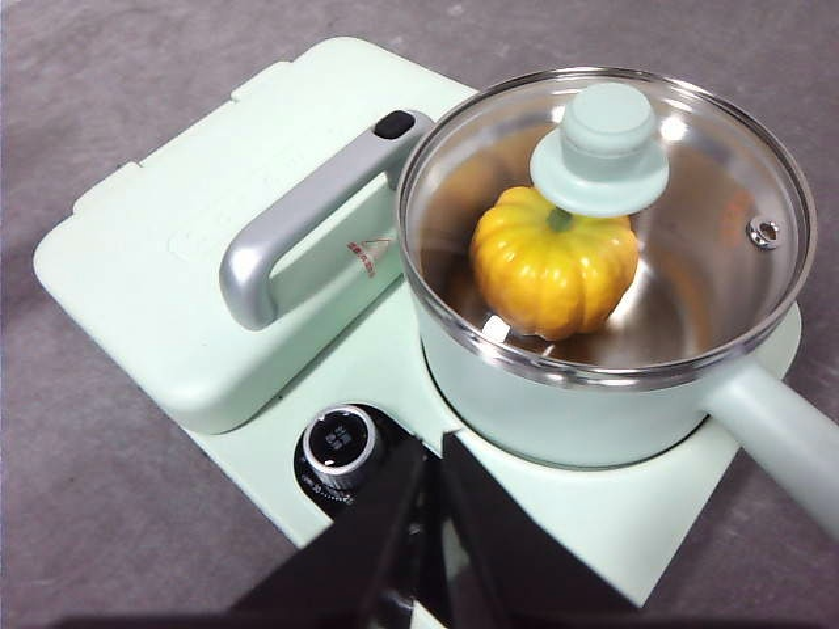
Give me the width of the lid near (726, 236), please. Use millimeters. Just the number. 152
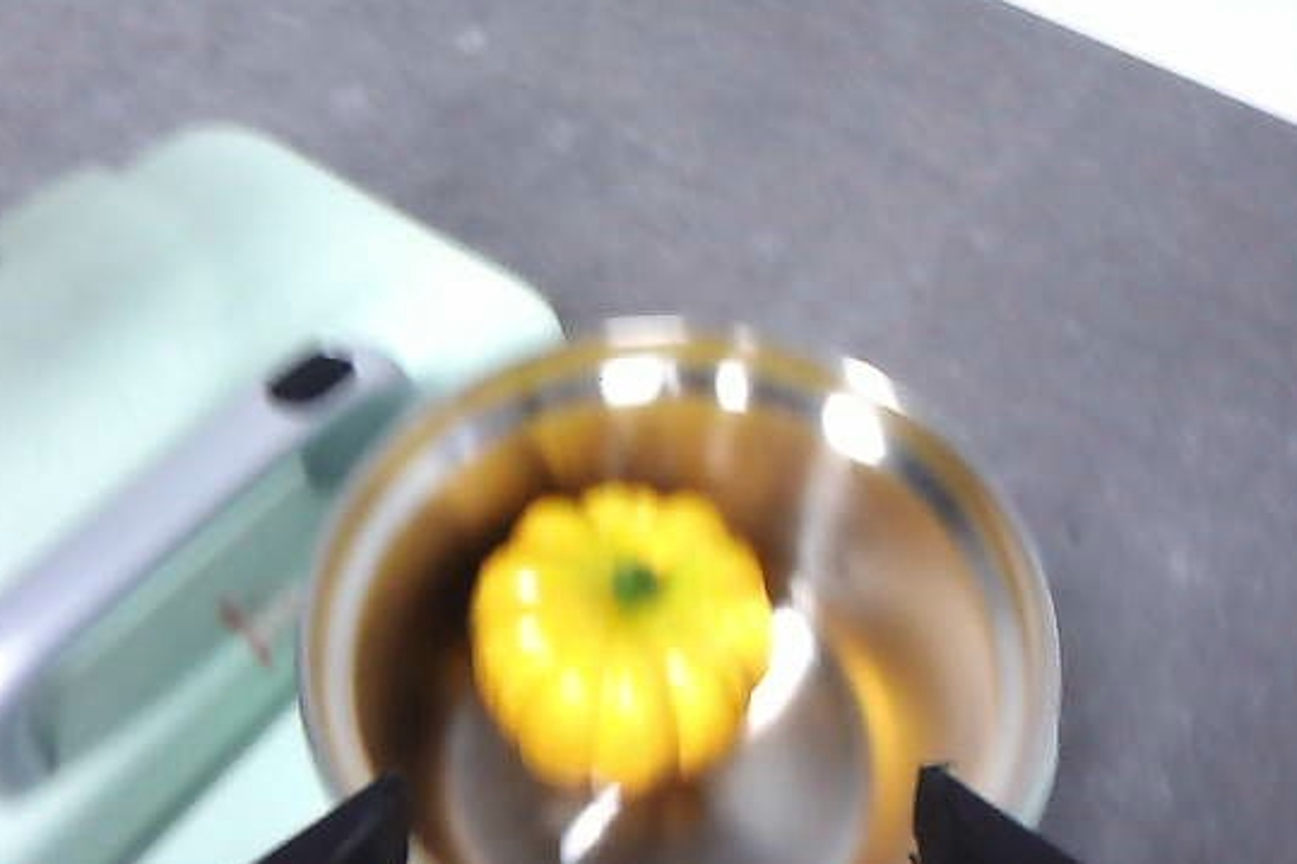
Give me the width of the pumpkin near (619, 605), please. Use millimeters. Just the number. 73
